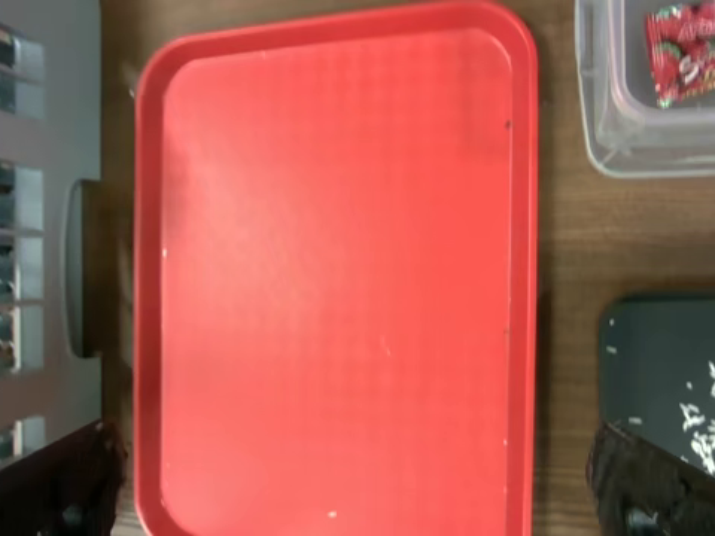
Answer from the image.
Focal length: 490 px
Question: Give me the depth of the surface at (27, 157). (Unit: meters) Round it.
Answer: 0.35 m

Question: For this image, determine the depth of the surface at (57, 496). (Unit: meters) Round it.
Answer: 0.07 m

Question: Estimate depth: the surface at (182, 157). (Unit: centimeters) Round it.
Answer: 39 cm

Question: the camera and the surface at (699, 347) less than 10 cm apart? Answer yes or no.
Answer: no

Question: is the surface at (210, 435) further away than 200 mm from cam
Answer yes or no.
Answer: yes

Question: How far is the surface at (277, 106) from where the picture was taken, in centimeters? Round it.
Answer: 37 cm

